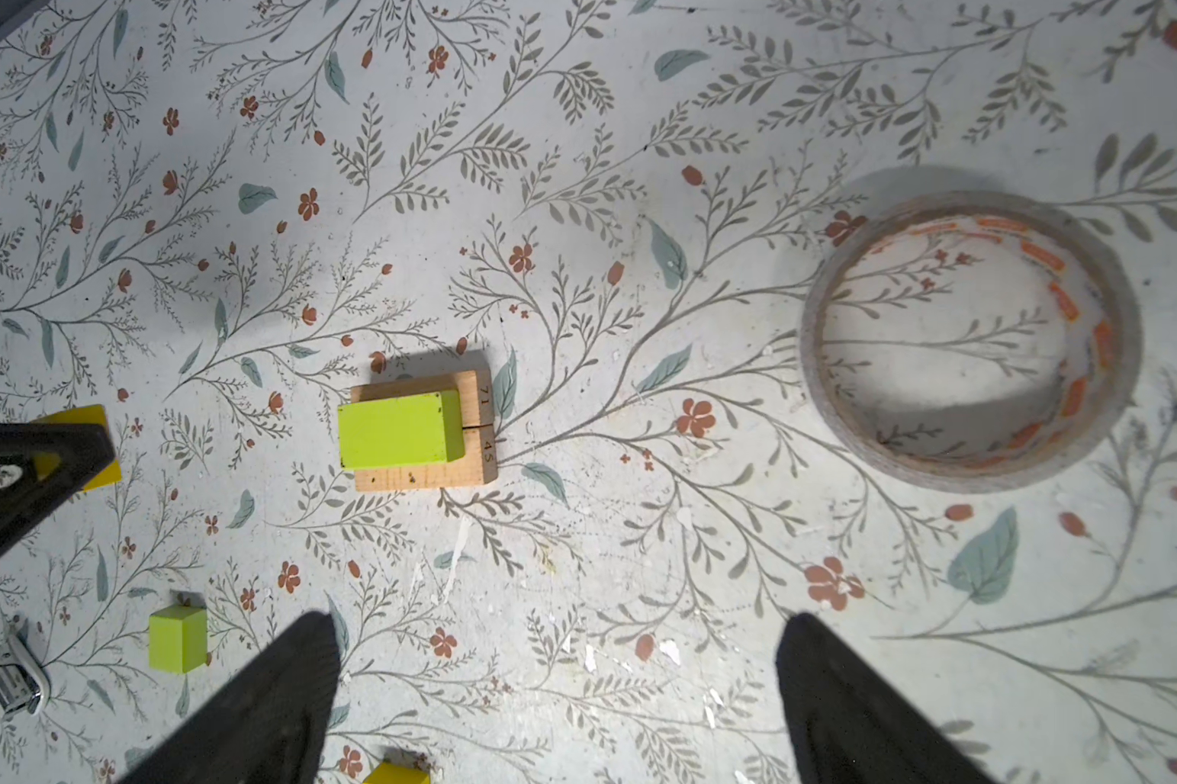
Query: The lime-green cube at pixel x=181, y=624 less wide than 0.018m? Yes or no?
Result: no
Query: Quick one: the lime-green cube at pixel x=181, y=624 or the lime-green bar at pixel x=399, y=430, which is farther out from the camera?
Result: I'd go with the lime-green cube.
